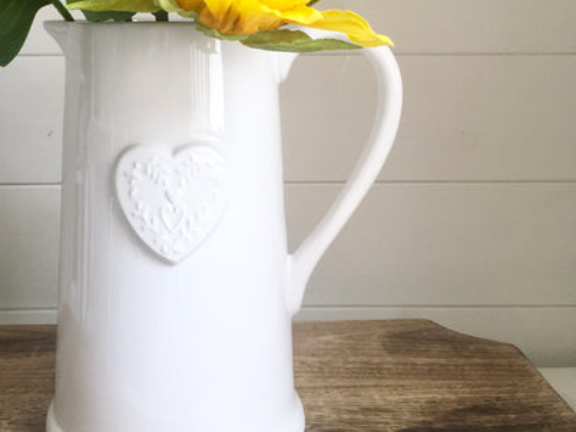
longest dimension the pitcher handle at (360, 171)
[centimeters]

Approximately 14.5 centimeters.

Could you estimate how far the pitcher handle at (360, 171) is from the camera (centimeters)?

Approximately 74.2 centimeters.

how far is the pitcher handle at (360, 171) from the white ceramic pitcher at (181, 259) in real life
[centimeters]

Approximately 12.0 centimeters.

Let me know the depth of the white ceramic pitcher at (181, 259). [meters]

Approximately 0.680 meters.

